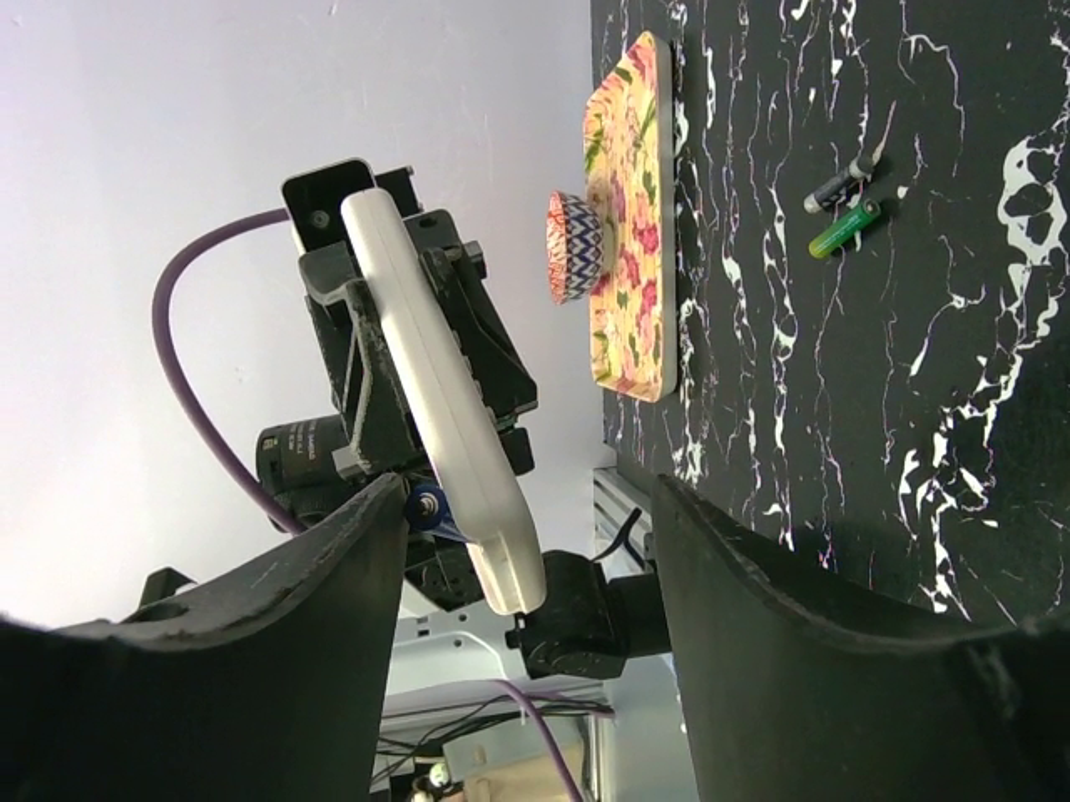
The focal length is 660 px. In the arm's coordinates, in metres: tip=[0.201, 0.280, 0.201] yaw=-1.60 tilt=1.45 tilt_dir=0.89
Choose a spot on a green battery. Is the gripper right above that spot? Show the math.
Green battery: pixel (866, 209)
Where the gripper would land: right of the image
Gap right in the image ≈ -0.142 m
Gap up in the image ≈ 0.073 m
Image right, in the arm's axes = (cos(yaw), sin(yaw)) = (cos(-1.60), sin(-1.60)) = (-0.029, -1.000)
Image up, in the arm's axes = (-sin(yaw), cos(yaw)) = (1.000, -0.029)
Move = gap right · image right + gap up · image up = -0.142 · (-0.029, -1.000) + 0.073 · (1.000, -0.029) = (0.077, 0.140) m
Goal = tip + move = (0.201, 0.280) + (0.077, 0.140) = (0.278, 0.420) m
Distance to move = √(0.077² + 0.140²) = 0.160 m
Lined up (within 0.02 m)? 0.160 ≥ 0.02, so no
